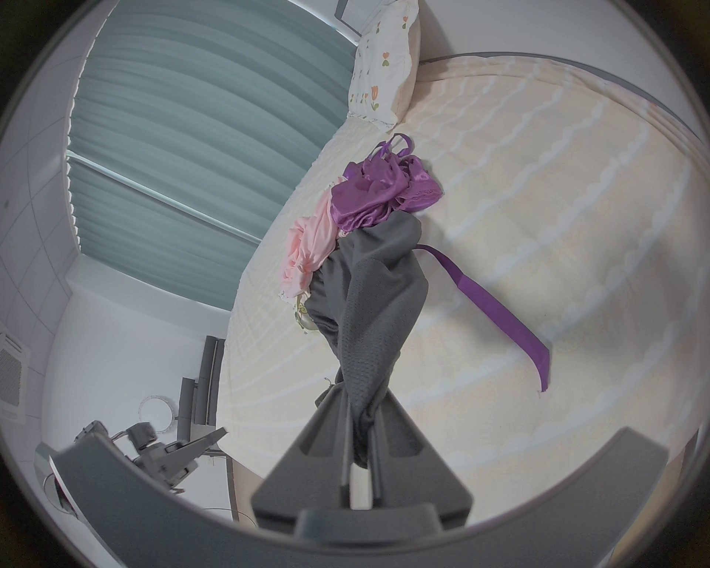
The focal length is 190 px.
How long would a straight line from point (434, 305) to point (243, 317) be? Answer in inches. Use a full sentence.
Answer:
From point (434, 305) to point (243, 317) it is 43.8 in.
How far is point (436, 255) from where the picture was taken? Answer in inches. Use a full sentence.
Answer:
Along the camera's viewing axis, point (436, 255) is 9.2 in out.
Quick one: depth of point (434, 305)? Answer in inches. Use a full sentence.
Answer:
From where the picture was taken, point (434, 305) is about 8.6 in away.
depth check: point (288, 288) vs point (493, 213), which is farther
Use a full sentence.
Answer:
In terms of distance to the camera, between point (288, 288) and point (493, 213) the larger belongs to point (288, 288).
Find which of point (323, 384) and point (377, 211) lies farther from the camera. Use a full sentence.
Answer:
Ranking point (323, 384) and point (377, 211) by depth, the farther comes out as point (323, 384).
Give me the depth of point (243, 317). Answer in inches. Use a full sentence.
Answer:
The range from the camera to point (243, 317) is 40.3 in.
